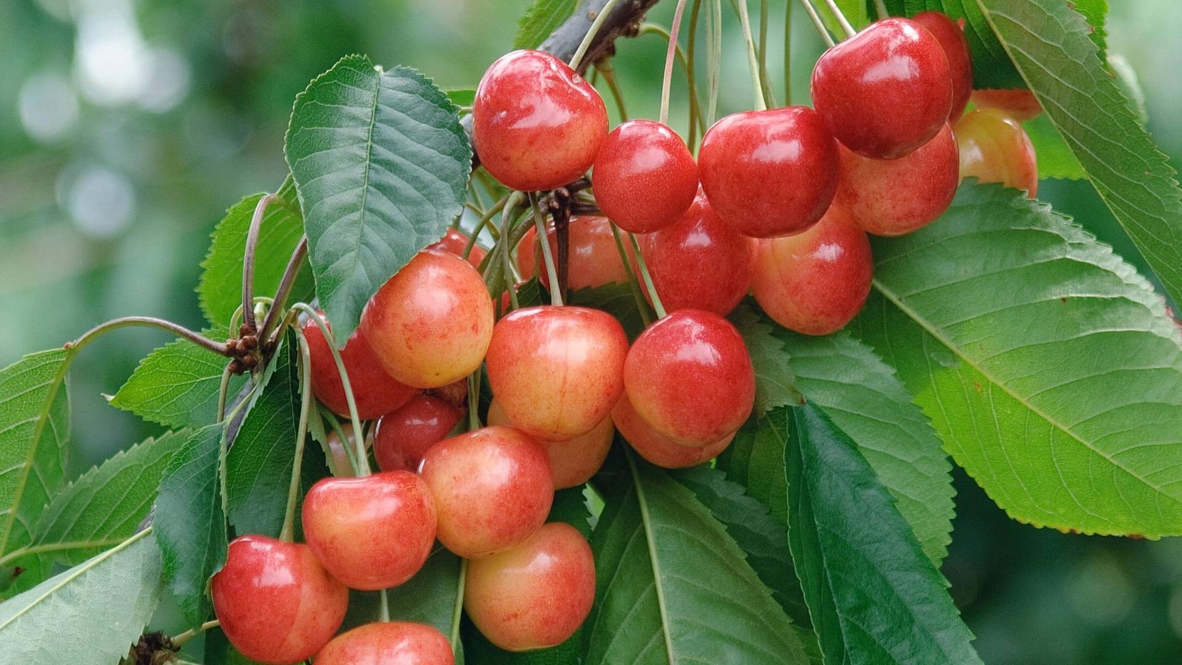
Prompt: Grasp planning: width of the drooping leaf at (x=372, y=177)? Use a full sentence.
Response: The width of the drooping leaf at (x=372, y=177) is 0.029 metres.

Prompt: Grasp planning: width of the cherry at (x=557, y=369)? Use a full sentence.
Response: The width of the cherry at (x=557, y=369) is 0.023 metres.

